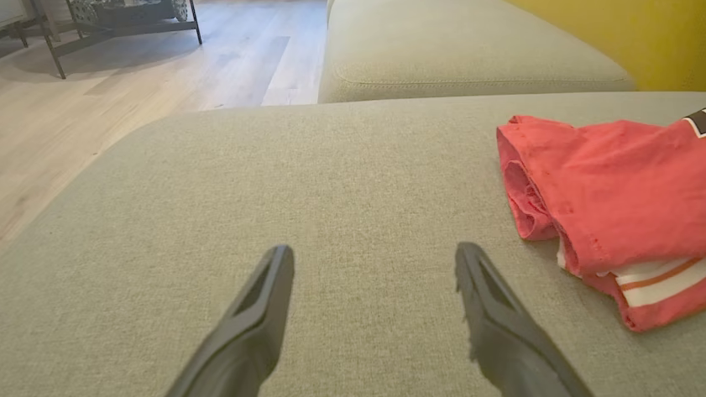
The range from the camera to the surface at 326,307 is 23.0 centimeters.
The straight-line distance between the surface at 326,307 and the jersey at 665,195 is 22.2 centimeters.
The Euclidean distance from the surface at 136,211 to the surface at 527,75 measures 63.4 centimeters.
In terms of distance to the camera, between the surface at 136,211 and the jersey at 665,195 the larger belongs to the surface at 136,211.
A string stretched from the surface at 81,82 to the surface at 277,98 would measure 90.5 centimeters.
